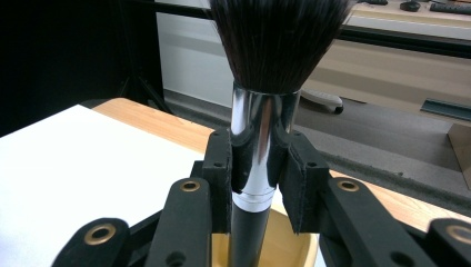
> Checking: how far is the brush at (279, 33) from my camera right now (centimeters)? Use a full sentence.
The distance between the lens and the brush at (279, 33) is 5.9 centimeters.
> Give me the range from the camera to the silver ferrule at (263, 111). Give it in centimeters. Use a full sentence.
From the viewpoint of this photo, the silver ferrule at (263, 111) is 7.6 centimeters away.
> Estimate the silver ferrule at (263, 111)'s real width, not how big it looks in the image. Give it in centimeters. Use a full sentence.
From the image, the width of the silver ferrule at (263, 111) is estimated at 2.0 centimeters.
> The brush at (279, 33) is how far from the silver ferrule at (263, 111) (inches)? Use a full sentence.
The Euclidean distance from the silver ferrule at (263, 111) to the brush at (279, 33) measures 1.0 inches.
